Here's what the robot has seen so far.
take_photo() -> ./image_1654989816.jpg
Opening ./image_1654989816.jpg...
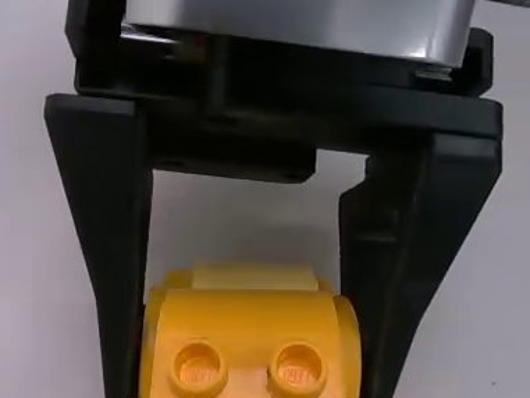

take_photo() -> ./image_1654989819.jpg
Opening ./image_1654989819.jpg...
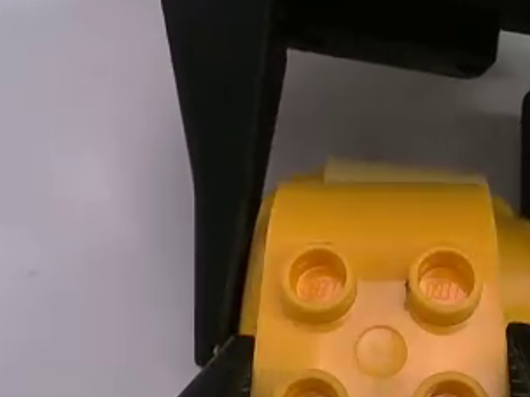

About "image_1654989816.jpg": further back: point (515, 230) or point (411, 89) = point (515, 230)
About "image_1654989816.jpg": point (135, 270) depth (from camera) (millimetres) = 121
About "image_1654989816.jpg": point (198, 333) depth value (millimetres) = 93
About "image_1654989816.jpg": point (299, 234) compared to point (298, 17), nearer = point (298, 17)
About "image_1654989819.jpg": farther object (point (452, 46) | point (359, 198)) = point (452, 46)
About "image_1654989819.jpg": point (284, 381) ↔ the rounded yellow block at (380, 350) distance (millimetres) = 13
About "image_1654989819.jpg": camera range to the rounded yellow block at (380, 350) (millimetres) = 86
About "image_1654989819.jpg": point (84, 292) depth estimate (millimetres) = 163
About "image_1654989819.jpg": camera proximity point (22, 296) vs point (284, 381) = point (284, 381)
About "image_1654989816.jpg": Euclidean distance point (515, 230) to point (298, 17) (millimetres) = 171
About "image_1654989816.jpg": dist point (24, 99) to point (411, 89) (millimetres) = 197
